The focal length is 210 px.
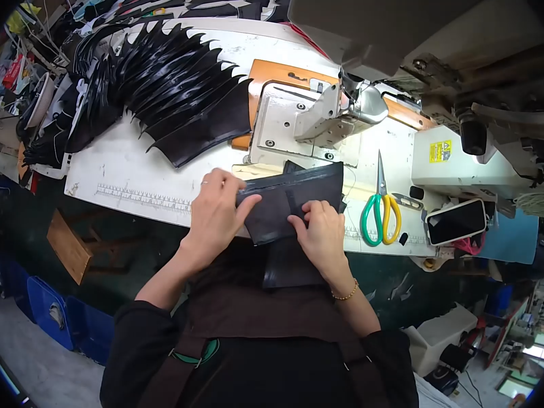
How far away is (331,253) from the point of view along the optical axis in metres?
0.290

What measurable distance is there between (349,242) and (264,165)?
0.220 metres

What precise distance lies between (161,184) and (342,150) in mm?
346

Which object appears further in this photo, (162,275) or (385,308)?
(385,308)

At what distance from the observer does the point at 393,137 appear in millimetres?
388

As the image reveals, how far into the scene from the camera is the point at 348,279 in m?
0.298

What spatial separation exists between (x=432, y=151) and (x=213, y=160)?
0.441 metres

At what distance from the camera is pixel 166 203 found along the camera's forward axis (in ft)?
1.147

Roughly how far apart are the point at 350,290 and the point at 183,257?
0.255 metres

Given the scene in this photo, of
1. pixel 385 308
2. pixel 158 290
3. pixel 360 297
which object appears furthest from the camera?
pixel 385 308

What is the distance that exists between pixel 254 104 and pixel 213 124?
0.288 ft

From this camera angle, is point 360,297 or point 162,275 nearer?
point 162,275

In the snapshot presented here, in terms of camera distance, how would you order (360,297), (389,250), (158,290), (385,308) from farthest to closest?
(385,308)
(389,250)
(360,297)
(158,290)

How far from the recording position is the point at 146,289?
0.270m

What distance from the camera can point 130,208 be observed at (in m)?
0.336

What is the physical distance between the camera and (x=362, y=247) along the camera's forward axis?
1.270ft

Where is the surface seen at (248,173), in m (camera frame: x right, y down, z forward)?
(-0.042, -0.054, 0.370)

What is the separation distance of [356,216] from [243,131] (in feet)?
0.879

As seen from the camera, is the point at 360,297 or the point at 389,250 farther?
the point at 389,250

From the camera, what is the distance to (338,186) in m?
0.365

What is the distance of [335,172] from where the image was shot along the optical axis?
37.1 centimetres

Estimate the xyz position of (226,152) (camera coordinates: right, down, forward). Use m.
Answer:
(-0.082, -0.093, 0.367)

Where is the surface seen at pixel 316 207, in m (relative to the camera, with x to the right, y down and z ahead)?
(0.070, 0.005, 0.323)
